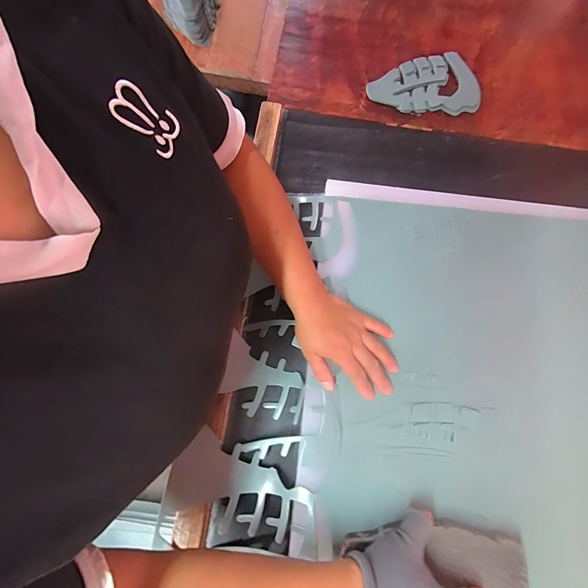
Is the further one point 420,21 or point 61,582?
point 420,21

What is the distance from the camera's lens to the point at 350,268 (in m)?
0.433

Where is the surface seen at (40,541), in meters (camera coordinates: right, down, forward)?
(-0.120, 0.116, 0.158)

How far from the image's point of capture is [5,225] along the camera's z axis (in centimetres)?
13.9

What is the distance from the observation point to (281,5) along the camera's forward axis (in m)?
0.834

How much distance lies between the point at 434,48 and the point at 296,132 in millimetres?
331

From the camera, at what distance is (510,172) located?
0.493 metres

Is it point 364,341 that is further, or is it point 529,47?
point 529,47

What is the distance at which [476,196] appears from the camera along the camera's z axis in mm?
464

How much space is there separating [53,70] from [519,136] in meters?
0.646

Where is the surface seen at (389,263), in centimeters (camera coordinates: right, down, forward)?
(13.4, -4.3, 44.0)

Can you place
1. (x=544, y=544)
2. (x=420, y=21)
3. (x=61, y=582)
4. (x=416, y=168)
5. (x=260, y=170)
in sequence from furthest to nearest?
(x=420, y=21), (x=416, y=168), (x=544, y=544), (x=260, y=170), (x=61, y=582)

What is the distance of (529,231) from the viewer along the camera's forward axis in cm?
44.5

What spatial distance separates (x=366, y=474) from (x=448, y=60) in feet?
2.211

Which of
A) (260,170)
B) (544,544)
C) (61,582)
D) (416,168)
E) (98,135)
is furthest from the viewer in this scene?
(416,168)

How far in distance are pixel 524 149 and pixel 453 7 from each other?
33.7cm

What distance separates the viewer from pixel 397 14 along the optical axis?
57.0cm

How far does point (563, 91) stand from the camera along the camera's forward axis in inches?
21.26

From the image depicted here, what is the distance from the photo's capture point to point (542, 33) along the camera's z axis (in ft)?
1.864

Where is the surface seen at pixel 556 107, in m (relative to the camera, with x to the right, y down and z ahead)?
(0.462, -0.328, 0.536)

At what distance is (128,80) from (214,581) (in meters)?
0.362

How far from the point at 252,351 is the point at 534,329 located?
391mm

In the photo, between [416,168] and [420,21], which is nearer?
[416,168]
